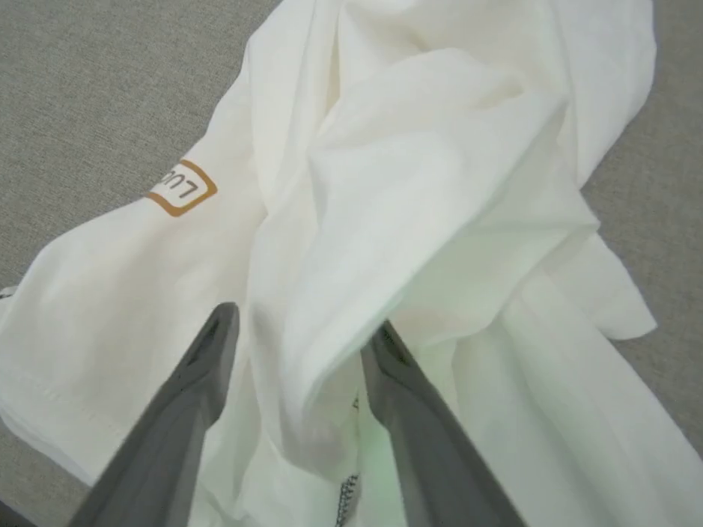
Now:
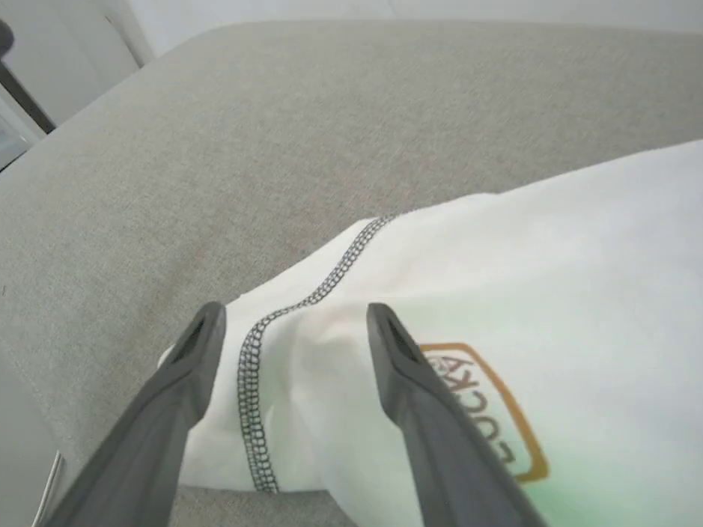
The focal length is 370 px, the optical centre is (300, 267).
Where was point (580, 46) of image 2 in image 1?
out of view
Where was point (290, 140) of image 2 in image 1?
[19, 31]
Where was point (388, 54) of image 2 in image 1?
out of view
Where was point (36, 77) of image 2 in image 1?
out of view
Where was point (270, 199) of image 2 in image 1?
out of view
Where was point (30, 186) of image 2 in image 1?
out of view
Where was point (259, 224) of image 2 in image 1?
out of view
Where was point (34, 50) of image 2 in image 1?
out of view
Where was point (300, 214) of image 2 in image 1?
[23, 125]
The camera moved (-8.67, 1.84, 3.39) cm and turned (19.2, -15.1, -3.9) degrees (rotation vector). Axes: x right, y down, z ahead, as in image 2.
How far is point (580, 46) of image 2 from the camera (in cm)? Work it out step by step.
Match in image 1: out of view, so can't triangulate
Estimated depth ≈ 24.8 cm
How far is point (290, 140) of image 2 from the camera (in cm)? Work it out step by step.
Match in image 1: (19, 31)
Lens distortion: too large to triangulate
Estimated depth ≈ 24.2 cm
